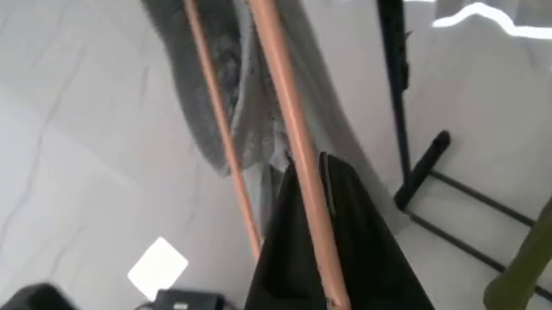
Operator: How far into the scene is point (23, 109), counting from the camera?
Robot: About 1.874 m
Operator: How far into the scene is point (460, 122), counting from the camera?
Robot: About 1.248 m
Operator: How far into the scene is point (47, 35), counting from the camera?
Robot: About 2.111 m
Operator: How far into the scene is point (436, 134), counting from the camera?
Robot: About 1.258 m
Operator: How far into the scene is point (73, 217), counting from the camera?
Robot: About 1.503 m
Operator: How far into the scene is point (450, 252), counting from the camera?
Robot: About 1.084 m
